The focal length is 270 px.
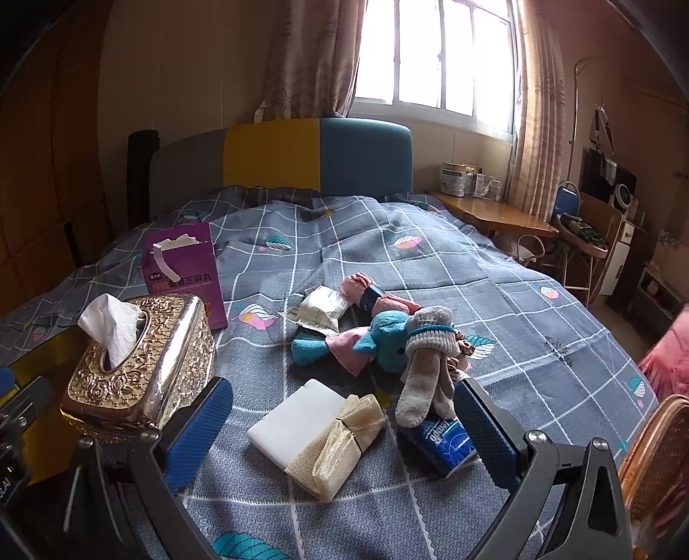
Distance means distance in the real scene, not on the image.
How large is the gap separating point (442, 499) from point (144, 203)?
1.380 metres

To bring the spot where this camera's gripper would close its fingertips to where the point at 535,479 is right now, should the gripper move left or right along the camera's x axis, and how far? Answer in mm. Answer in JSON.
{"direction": "right", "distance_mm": 49}

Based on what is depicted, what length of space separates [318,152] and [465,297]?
784mm

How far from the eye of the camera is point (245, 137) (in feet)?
2.785

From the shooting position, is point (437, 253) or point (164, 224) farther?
point (164, 224)

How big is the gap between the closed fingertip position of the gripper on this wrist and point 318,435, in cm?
12.5

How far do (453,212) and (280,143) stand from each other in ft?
2.507

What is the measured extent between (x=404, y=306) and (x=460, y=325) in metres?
0.114

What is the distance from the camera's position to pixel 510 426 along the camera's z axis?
68 millimetres

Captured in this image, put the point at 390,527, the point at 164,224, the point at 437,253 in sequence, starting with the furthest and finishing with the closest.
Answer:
the point at 164,224 > the point at 437,253 > the point at 390,527

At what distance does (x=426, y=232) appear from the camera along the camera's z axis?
0.621m

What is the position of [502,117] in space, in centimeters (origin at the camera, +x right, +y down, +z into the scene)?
(100.7, -115.8, 113.9)

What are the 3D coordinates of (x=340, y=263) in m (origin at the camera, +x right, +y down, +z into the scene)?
(-0.004, -0.075, 0.528)

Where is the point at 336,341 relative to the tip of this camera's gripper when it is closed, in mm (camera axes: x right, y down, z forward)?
(-9, 10, 177)

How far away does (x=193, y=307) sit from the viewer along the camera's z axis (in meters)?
0.245

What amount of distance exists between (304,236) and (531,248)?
41.60 inches

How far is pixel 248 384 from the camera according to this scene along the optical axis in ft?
0.934

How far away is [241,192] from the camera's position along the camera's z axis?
89.8cm

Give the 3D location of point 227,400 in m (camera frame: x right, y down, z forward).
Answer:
(-0.051, 0.044, 0.104)

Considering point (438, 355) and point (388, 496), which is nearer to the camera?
point (388, 496)

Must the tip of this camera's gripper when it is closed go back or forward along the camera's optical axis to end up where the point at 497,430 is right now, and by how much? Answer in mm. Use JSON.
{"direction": "back", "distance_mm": 60}

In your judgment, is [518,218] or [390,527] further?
[518,218]

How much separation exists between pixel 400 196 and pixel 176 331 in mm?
976

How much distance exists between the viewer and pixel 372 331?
304 mm

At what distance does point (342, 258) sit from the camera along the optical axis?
0.538 meters

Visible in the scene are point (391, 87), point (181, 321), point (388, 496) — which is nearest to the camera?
point (388, 496)

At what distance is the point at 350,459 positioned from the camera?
0.199 m
